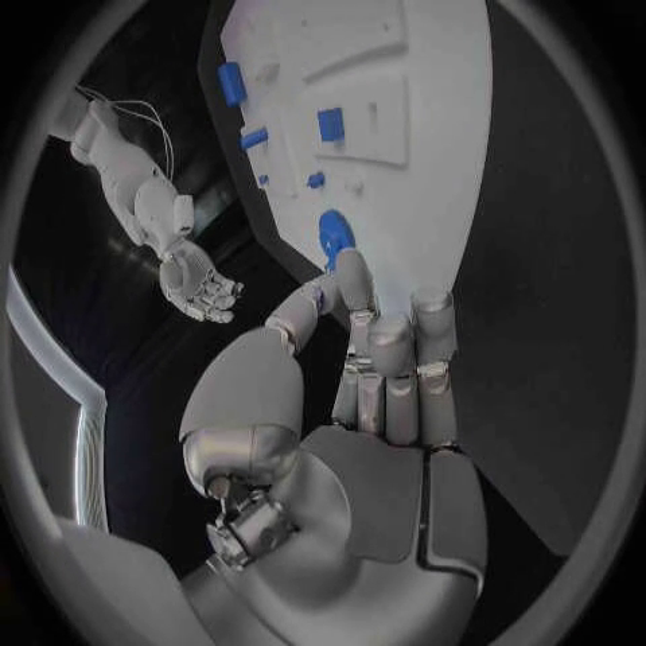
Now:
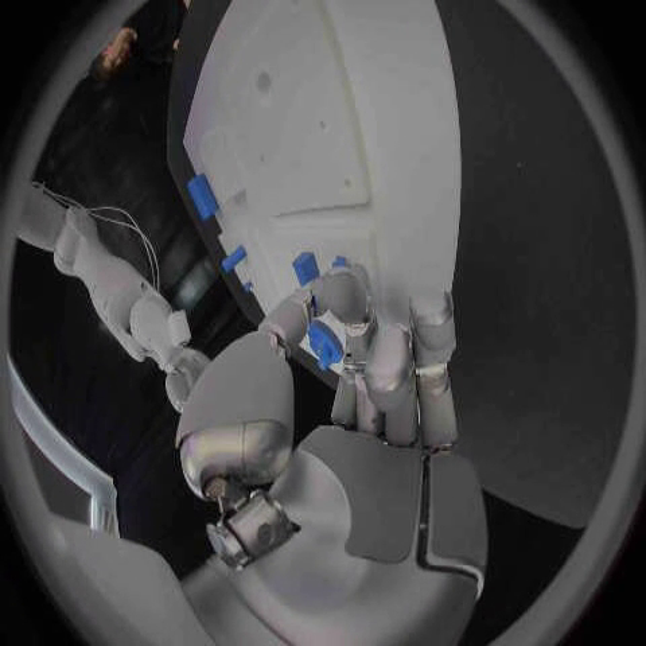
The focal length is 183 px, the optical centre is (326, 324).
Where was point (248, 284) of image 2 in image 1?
[262, 178]
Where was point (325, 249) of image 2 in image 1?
[354, 99]
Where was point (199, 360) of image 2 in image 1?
[200, 251]
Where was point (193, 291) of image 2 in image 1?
[206, 211]
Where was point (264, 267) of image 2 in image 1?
[284, 149]
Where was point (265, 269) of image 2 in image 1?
[285, 152]
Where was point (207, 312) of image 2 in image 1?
[218, 236]
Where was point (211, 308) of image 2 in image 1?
[223, 233]
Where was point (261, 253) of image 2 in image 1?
[283, 133]
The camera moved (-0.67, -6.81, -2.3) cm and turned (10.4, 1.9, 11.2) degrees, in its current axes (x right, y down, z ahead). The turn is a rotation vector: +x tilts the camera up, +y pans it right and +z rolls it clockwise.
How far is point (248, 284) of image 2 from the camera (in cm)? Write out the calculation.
In image 1: (262, 178)
Lens distortion: too large to triangulate
Depth ≈ 31.4 cm
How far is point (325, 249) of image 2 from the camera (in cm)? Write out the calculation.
In image 1: (354, 99)
Lens distortion: too large to triangulate
Depth ≈ 14.2 cm
